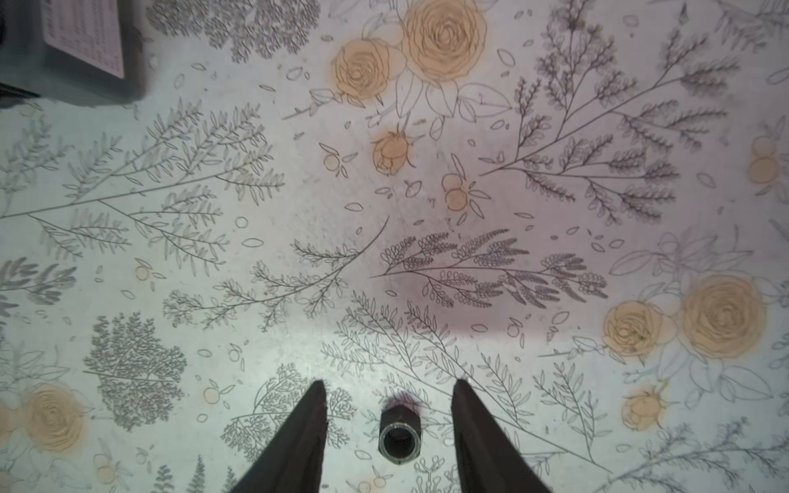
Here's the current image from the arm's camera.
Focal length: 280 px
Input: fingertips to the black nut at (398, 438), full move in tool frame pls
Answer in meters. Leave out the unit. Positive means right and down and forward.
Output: [0.006, 0.062, 0.022]
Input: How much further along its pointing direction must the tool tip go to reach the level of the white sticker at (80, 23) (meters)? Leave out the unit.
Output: 0.073
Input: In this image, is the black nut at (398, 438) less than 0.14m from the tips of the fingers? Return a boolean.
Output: true
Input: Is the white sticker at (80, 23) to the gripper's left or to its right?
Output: left
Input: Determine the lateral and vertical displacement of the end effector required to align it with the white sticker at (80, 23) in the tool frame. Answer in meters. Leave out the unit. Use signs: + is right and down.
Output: [-0.120, -0.110]
